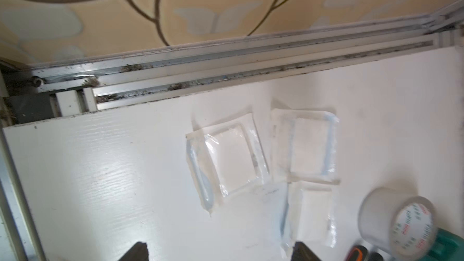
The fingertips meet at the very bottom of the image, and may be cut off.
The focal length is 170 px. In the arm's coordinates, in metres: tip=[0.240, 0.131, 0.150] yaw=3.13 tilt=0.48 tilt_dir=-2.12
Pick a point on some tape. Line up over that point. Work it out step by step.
Tape: at (411, 233)
Spot straight below the gripper: (192, 185)
Error right in the picture ≈ 0.346 m
Error up in the picture ≈ -0.086 m
Picture right, in the arm's axes = (cos(yaw), sin(yaw)) = (cos(3.13), sin(3.13)) = (-1.000, 0.012)
Picture up, in the arm's axes = (-sin(yaw), cos(yaw)) = (-0.012, -1.000)
Move = error right × picture right + error up × picture up = 0.346 × (-1.000, 0.012) + (-0.086) × (-0.012, -1.000) = (-0.345, 0.090) m
New position = tip + move = (0.240, 0.131) + (-0.345, 0.090) = (-0.105, 0.221) m
Length of the move = √((-0.345)² + 0.090²) = 0.357 m
Lined up before the move (within 0.02 m)? 0.357 ≥ 0.02, so no
